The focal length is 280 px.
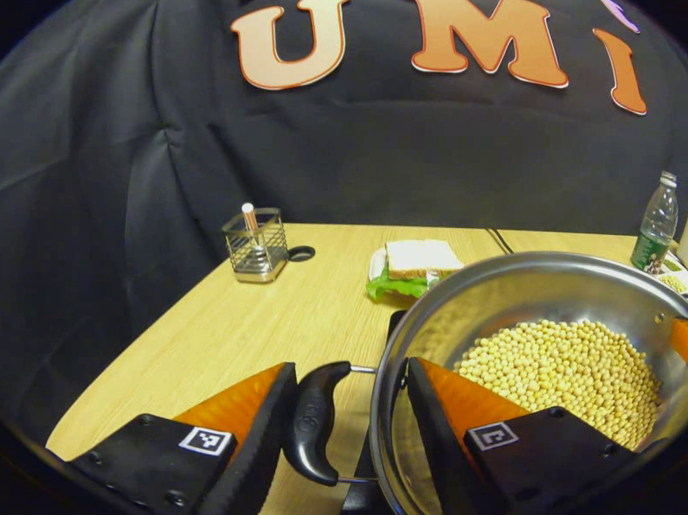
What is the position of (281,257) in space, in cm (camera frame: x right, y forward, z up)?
(-10.7, 46.5, -0.2)

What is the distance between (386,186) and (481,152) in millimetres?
237

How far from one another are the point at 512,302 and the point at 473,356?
0.199ft

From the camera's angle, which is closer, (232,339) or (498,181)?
(232,339)

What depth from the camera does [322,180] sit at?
0.629 m

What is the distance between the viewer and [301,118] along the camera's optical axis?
0.542 m

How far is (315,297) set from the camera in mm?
393

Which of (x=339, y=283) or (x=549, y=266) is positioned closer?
(x=549, y=266)

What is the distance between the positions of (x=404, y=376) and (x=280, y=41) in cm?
70.5

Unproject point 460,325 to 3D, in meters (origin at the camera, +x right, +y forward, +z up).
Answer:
(0.087, 0.189, -0.059)

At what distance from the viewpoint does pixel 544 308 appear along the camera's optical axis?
0.644ft

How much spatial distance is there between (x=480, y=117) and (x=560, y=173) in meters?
0.234

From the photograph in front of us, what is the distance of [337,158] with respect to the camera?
58.7 centimetres

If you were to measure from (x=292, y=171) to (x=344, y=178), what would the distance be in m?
0.132

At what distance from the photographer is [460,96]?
444mm

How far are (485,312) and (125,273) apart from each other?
0.725 meters

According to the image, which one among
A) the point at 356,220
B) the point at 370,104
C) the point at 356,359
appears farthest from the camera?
the point at 356,220

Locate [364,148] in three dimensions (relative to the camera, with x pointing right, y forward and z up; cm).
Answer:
(4.6, 55.8, 27.0)

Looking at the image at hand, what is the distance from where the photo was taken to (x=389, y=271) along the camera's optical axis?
0.372 meters

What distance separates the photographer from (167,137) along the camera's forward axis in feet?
1.789

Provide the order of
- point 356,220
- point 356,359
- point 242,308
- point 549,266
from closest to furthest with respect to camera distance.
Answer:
point 549,266, point 356,359, point 242,308, point 356,220

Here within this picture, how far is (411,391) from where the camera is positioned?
0.120 metres
